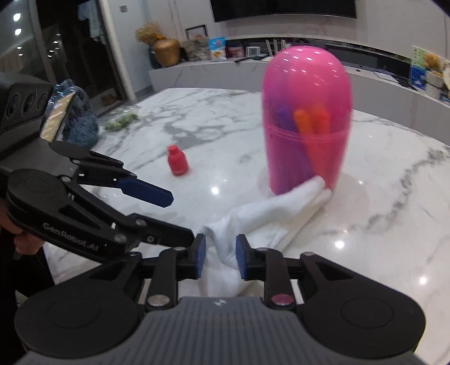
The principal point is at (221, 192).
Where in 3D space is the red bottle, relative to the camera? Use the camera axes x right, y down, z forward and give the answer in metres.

(-0.058, -0.039, 0.275)

